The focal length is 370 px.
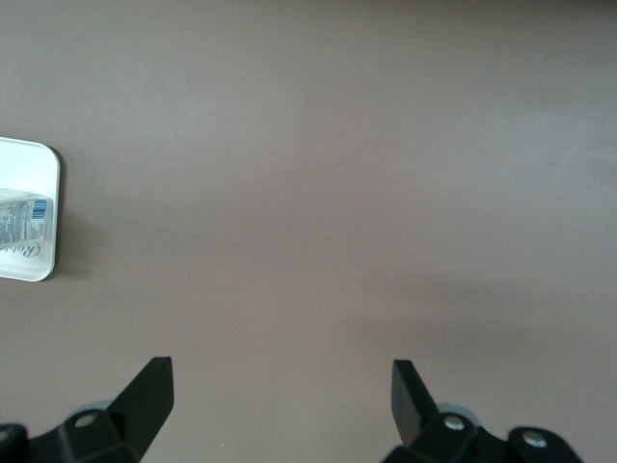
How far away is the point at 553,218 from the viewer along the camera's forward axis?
1.911ft

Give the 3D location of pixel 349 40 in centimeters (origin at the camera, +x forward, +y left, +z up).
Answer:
(54.9, -5.7, 28.4)

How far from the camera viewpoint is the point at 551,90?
555 mm

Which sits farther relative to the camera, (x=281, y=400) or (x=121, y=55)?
(x=281, y=400)

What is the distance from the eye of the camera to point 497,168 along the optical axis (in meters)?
0.572

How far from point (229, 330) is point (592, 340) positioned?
599 millimetres

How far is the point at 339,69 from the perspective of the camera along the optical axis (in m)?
0.555

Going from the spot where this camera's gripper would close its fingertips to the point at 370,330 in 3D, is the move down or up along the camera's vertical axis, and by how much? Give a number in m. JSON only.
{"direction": "down", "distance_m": 0.100}

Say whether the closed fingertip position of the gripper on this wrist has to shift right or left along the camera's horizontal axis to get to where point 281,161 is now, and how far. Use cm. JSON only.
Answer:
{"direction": "left", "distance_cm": 3.4}

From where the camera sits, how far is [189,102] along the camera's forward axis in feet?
1.853

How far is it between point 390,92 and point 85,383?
695 mm

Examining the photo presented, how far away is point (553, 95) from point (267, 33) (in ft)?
1.439

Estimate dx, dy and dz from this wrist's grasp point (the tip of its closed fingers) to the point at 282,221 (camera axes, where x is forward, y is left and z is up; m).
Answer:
(0.425, 0.033, 0.078)

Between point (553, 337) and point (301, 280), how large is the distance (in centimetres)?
42.8

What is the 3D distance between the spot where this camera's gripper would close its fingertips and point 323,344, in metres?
0.472

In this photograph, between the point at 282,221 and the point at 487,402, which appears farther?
the point at 487,402

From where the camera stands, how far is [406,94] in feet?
1.832

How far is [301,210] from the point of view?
0.586m

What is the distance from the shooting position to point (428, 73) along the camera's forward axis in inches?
21.80

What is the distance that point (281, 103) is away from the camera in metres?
0.563

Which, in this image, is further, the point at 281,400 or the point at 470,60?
the point at 281,400

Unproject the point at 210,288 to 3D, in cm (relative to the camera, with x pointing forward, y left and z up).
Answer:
(60.7, 16.3, -9.1)

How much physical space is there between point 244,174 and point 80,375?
1.467ft

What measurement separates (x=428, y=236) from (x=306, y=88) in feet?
0.974

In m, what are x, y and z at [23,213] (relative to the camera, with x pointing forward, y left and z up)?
(0.547, 0.425, 0.029)
